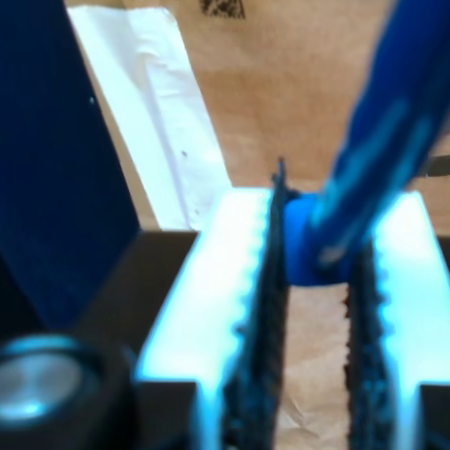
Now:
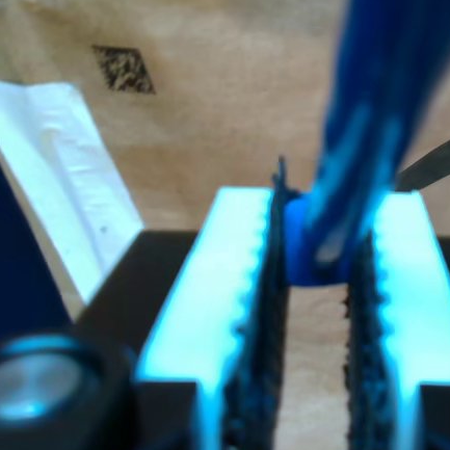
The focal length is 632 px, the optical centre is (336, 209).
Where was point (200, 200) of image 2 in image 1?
[275, 125]
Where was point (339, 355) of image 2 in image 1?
hidden
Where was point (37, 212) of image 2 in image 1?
[124, 135]
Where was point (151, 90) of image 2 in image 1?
[241, 15]
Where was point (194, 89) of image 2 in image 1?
[281, 14]
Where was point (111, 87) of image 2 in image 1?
[205, 12]
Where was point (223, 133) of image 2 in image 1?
[303, 58]
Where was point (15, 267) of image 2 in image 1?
[97, 190]
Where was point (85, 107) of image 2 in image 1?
[179, 31]
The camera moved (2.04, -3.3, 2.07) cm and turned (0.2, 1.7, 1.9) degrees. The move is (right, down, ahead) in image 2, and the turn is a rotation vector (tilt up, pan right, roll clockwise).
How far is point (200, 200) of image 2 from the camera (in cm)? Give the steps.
Match in image 1: (275, 125)
Lens distortion: small
Without the rotation = (275, 125) rotated by (-0.2, -1.7, -1.9) degrees = (253, 129)
Disparity in y = 129 - 200 = -71 px
Pixels from centre = 129 - 209 = -80 px
Depth = (focal length · move down - pixels from centre · move ahead) / disparity = (632 · (-3.3) - (-80) · 2.07) / (-71) = (-2085.6 - (-165.6)) / (-71) = -1920 / (-71) = 27.0 cm
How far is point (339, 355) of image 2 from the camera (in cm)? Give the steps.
Match in image 1: hidden, so can't triangulate
Depth ≈ 32.3 cm
